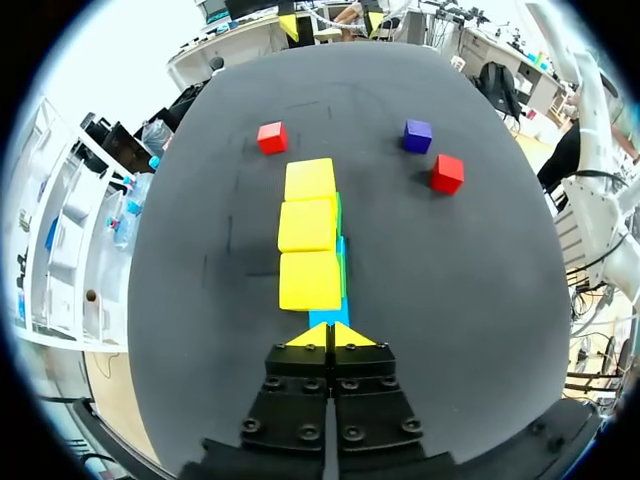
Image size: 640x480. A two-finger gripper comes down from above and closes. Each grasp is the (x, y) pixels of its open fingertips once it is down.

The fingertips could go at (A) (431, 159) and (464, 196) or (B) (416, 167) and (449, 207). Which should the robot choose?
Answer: A

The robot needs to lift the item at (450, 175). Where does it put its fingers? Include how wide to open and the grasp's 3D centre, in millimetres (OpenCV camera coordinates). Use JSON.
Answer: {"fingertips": [[423, 172], [463, 185]], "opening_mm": 53, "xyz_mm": [133, -76, 211]}

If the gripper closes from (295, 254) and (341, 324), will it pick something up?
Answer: No

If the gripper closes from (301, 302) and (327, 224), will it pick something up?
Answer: No

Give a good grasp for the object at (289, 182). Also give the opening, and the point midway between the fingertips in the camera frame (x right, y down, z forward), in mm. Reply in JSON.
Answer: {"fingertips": [[265, 240], [368, 230]], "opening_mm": 75, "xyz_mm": [-10, -6, 149]}

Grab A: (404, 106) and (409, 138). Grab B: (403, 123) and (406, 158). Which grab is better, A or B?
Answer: B

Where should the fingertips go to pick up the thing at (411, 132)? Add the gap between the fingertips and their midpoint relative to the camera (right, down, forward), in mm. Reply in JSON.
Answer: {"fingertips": [[395, 137], [434, 145]], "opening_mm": 53, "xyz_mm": [111, -133, 233]}

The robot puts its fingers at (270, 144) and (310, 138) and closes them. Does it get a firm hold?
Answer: No

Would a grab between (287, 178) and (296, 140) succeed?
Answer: No

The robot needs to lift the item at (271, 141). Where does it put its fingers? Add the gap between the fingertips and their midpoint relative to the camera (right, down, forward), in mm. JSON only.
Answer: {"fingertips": [[256, 146], [294, 139]], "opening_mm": 54, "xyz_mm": [-73, -137, 254]}

